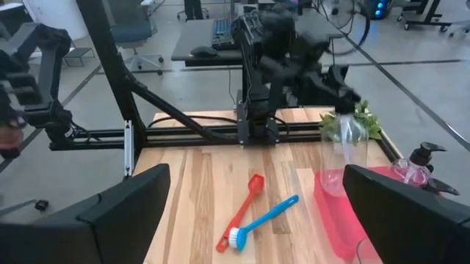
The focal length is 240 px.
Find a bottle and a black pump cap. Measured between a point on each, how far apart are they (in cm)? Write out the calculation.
Bottle: at (410, 171), depth ~ 48.6 cm
Black pump cap: at (421, 157), depth ~ 46.3 cm
Offset across the image ~ 3.2 cm
Depth offset = 48.6 - 46.3 = 2.3 cm
Distance = sqrt(offset across the image**2 + depth offset**2) = sqrt(3.2**2 + 2.3**2) = 3.9 cm
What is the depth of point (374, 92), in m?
2.606
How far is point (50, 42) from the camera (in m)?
0.627
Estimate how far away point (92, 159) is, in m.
1.943
